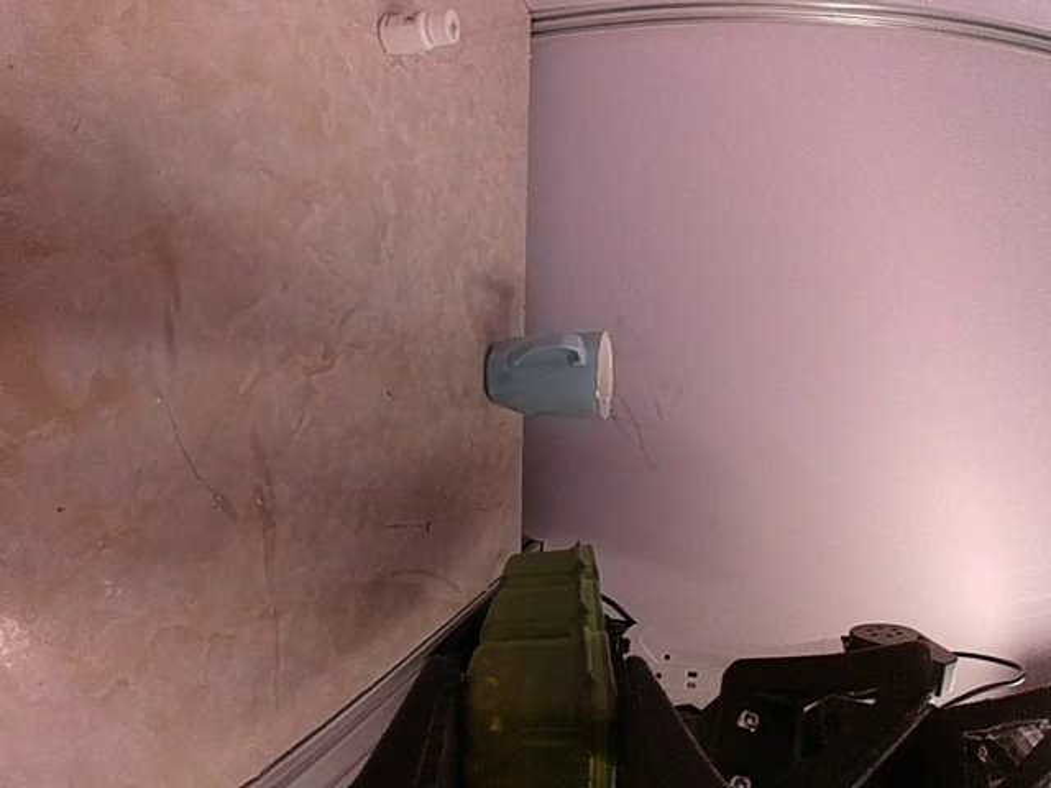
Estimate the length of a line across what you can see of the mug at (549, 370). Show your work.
Real size ≈ 7.4 cm
Edges: (549, 335), (549, 414)
Size in pixels = 414 - 335 = 79 px
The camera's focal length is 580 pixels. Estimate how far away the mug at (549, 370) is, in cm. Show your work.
Distance = focal length · real size / size in pixels = 580 · 7.4 / 79 = 54.3 cm
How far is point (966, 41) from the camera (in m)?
0.552
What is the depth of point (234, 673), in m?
0.235
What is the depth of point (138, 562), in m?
0.189
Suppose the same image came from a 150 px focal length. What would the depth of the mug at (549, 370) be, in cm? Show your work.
Distance = focal length · real size / size in pixels = 150 · 7.4 / 79 = 14.1 cm
